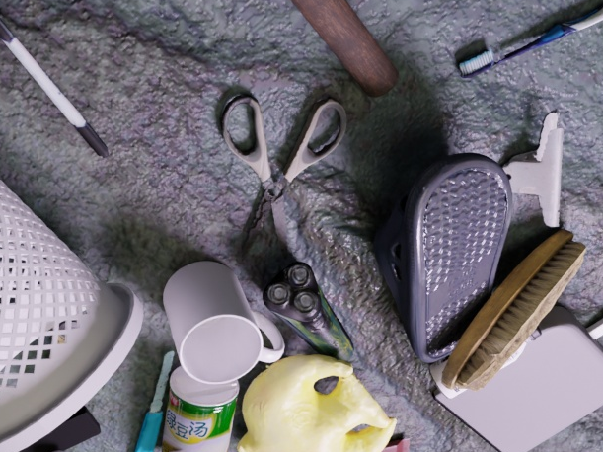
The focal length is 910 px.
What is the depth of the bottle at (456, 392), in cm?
93.0
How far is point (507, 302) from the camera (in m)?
0.858
